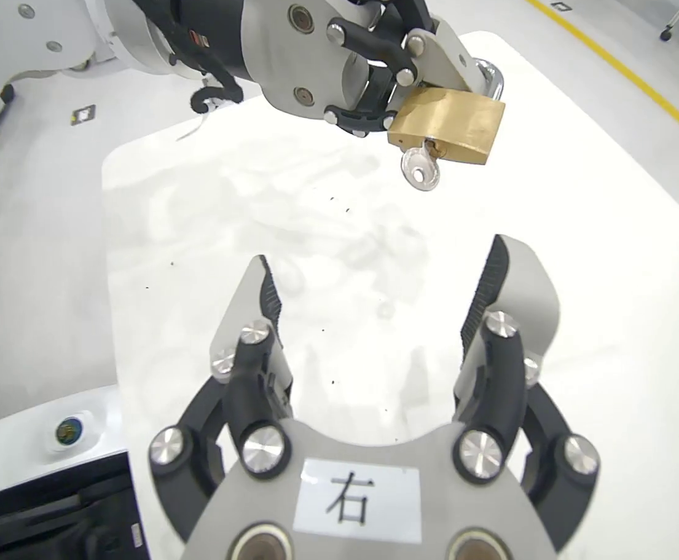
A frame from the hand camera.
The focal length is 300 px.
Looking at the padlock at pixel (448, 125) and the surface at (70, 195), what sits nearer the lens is the padlock at pixel (448, 125).
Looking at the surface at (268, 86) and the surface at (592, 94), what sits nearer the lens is the surface at (268, 86).
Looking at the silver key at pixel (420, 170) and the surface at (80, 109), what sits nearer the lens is the silver key at pixel (420, 170).
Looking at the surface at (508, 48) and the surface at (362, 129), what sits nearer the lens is the surface at (362, 129).
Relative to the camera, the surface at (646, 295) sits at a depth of 0.238 m.
